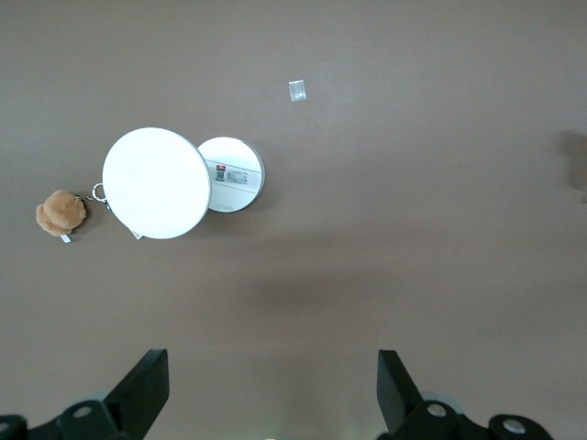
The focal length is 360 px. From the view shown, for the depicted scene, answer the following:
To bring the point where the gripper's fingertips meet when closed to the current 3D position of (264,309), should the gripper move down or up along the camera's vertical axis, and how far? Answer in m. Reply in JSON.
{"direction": "down", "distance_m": 0.089}

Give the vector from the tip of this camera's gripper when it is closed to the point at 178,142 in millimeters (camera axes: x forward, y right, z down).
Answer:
(193, -109, -145)

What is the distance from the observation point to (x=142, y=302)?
63.8cm

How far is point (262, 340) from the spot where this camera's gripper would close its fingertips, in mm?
503

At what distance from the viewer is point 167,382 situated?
155mm

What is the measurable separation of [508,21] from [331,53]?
266 mm

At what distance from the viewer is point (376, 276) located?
609mm

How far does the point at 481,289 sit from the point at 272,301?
1.178ft

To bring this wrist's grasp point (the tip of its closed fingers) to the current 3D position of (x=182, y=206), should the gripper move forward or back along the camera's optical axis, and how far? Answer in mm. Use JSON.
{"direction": "forward", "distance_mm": 207}

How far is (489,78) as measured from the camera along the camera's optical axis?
1.777ft

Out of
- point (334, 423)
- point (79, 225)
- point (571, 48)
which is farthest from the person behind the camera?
point (334, 423)

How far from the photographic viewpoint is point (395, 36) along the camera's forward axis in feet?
1.759

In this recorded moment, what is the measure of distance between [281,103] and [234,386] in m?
0.514

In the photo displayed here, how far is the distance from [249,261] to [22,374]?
501mm

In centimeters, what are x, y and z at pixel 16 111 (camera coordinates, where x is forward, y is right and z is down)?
(58.3, -46.2, -18.7)

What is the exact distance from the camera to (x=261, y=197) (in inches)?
23.35

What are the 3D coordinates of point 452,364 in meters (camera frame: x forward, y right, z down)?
(0.633, 0.280, 0.252)

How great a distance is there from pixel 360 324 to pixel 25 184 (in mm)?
630

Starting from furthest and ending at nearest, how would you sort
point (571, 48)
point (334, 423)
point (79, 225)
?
point (334, 423), point (79, 225), point (571, 48)

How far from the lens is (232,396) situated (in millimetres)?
667

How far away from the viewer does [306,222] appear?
59.7 cm

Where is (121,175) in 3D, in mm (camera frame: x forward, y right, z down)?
(368, -182, -50)

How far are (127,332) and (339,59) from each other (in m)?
0.600

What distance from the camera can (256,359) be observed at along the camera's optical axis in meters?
0.649

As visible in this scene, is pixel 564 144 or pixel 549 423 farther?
pixel 549 423

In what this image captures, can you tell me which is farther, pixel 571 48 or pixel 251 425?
pixel 251 425

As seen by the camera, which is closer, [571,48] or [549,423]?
[571,48]
